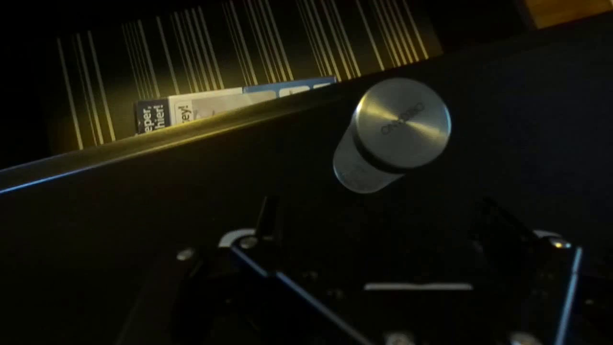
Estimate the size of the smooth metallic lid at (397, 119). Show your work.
True size ≈ 4.3 cm
Edges: (361, 99), (444, 147)
Size in the image = √((444 − 361)² + (147 − 99)²) = 96 px
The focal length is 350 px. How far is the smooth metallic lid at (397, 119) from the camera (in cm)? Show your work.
Depth = focal length × true size ÷ size in the image = 350 × 4.3 ÷ 96 = 15.7 cm
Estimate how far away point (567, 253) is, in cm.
11.1
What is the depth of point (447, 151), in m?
0.256
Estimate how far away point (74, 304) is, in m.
0.220
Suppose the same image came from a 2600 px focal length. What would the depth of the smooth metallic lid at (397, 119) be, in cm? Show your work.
Depth = focal length × true size ÷ size in the image = 2600 × 4.3 ÷ 96 = 116.5 cm
